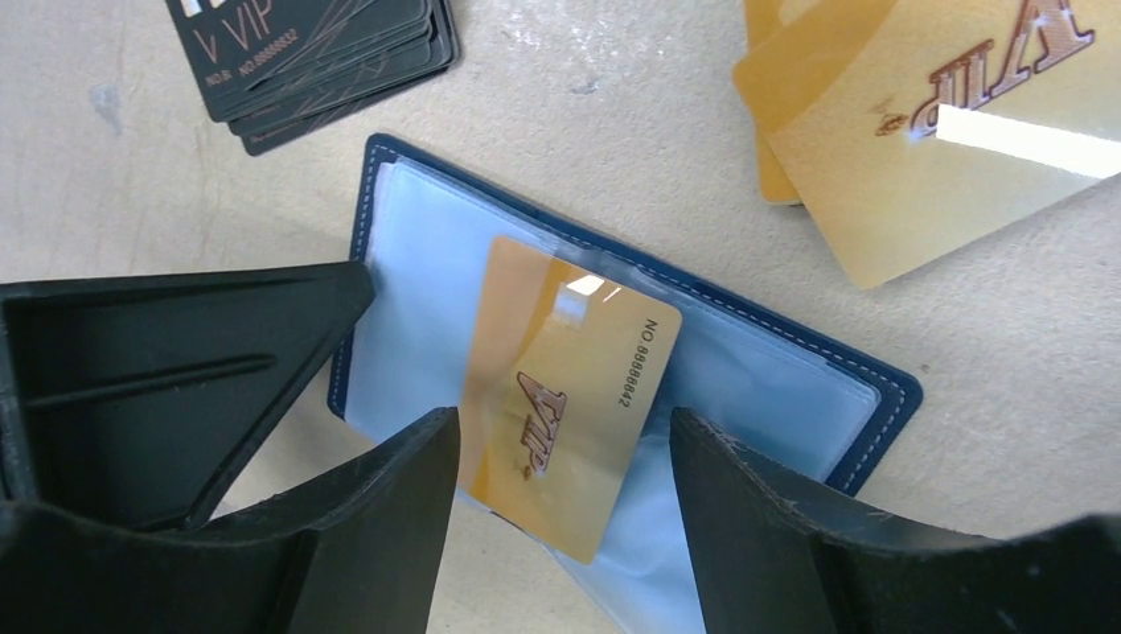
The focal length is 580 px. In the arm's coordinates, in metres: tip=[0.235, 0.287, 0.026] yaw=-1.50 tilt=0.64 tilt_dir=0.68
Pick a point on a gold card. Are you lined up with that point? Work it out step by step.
Gold card: at (574, 340)
Spot straight below the gripper: (573, 416)
Gap right in the picture ≈ 0.000 m
Gap up in the picture ≈ 0.021 m
Picture right, in the arm's axes = (cos(yaw), sin(yaw)) = (cos(-1.50), sin(-1.50)) = (0.071, -0.997)
Picture up, in the arm's axes = (-sin(yaw), cos(yaw)) = (0.997, 0.071)
Move = gap right · picture right + gap up · picture up = 0.000 · (0.071, -0.997) + 0.021 · (0.997, 0.071) = (0.021, 0.001) m
Target = tip + move = (0.235, 0.287) + (0.021, 0.001) = (0.256, 0.288) m
Length of the move = √(0.021² + 0.001²) = 0.021 m
Lined up (within 0.02 m)? 0.021 ≥ 0.02, so no
